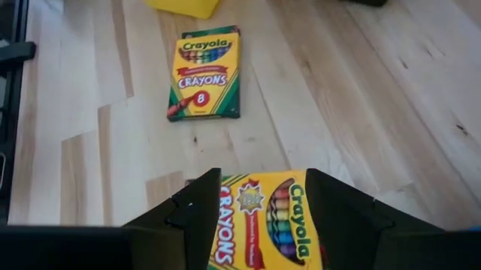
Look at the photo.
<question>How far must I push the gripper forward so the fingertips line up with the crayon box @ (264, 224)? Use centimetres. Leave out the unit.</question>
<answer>4.5</answer>
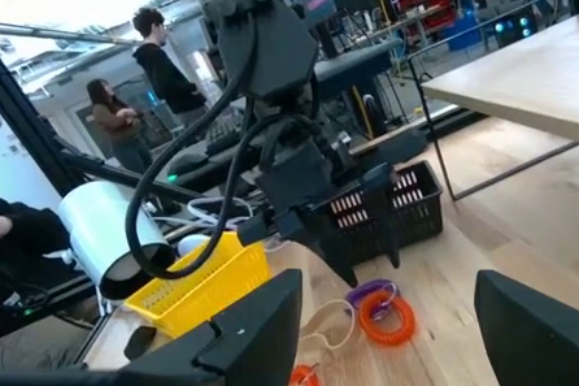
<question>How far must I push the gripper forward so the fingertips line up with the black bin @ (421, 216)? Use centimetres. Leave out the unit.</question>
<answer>33.0</answer>
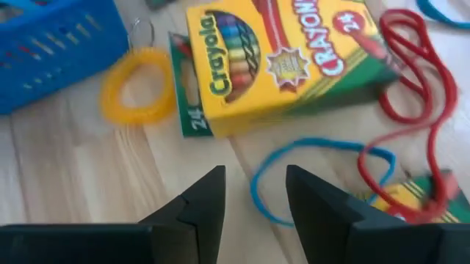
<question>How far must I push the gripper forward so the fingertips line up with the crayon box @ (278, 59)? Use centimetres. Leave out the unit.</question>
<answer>3.0</answer>
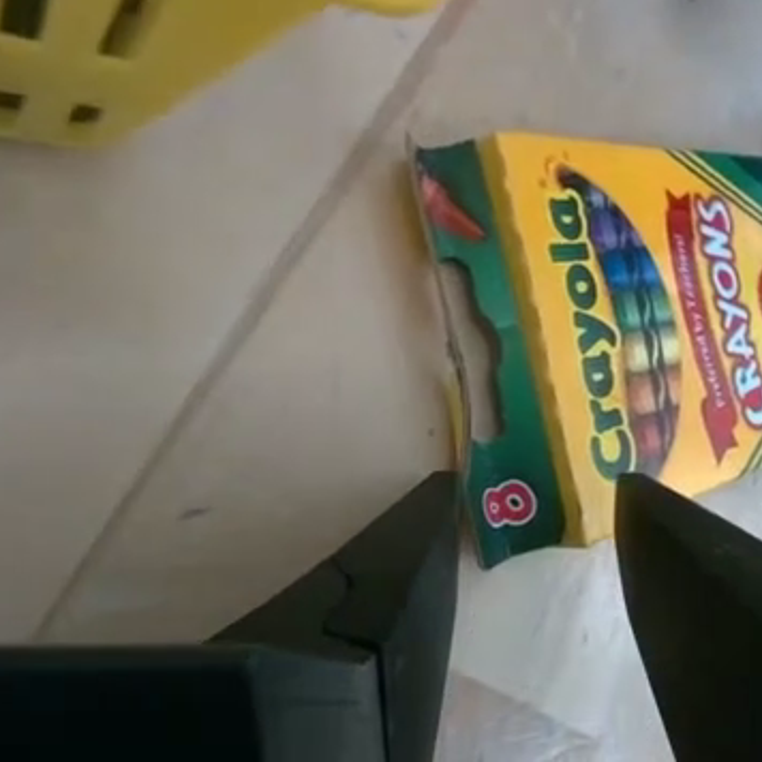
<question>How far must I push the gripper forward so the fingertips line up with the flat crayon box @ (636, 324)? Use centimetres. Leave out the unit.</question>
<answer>2.3</answer>
